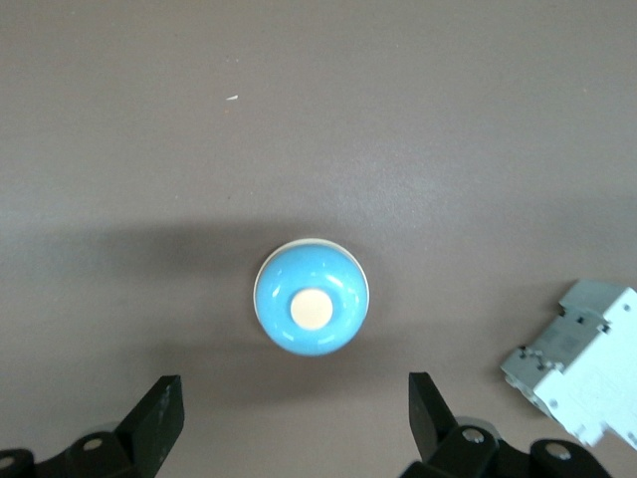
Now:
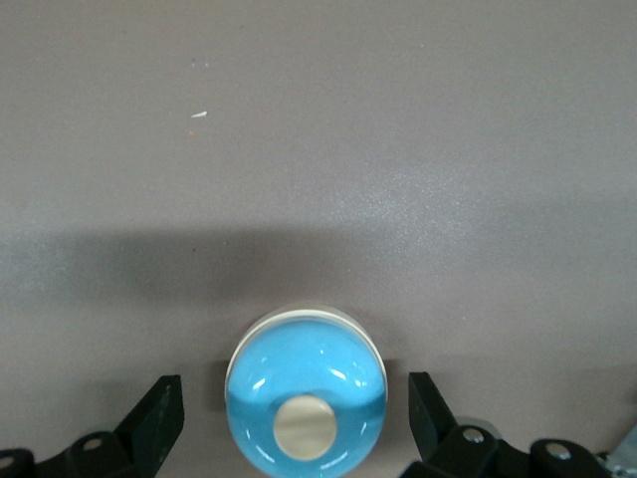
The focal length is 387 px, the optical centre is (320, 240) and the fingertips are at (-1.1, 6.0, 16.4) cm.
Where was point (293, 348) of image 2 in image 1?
[302, 260]
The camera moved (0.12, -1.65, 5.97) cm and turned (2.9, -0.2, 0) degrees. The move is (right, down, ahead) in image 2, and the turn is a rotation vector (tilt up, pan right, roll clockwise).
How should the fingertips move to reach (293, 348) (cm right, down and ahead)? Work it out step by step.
Match in image 1: (302, 260)
Lens distortion: small
Corrected for the turn = (302, 260) rotated by (-2.9, 0.2, 0) degrees = (303, 280)
Shift in y = 280 − 348 = -68 px
Pixels from centre = 280 − 240 = 40 px
Depth = (focal length × move down − pixels from centre × move ahead) ÷ shift = (387 × (-1.65) − 40 × 5.97) ÷ (-68) = (-638.55 − 238.8) ÷ (-68) = -877.35 ÷ (-68) = 12.9 cm
Right of the camera = (x − centre x) × depth ÷ focal length = (293 − 320) × 12.9 ÷ 387 = -0.9 cm
Down from the camera = (y − centre y) × depth ÷ focal length = (348 − 240) × 12.9 ÷ 387 = 3.6 cm
From the fingertips = (right, down, depth) − fingertips = (-0.9, 3.6, 12.9) − (-1.1, 6.0, 16.4) = (0.2, -2.4, -3.5) cm
Would closing now pinch that exact spot? no
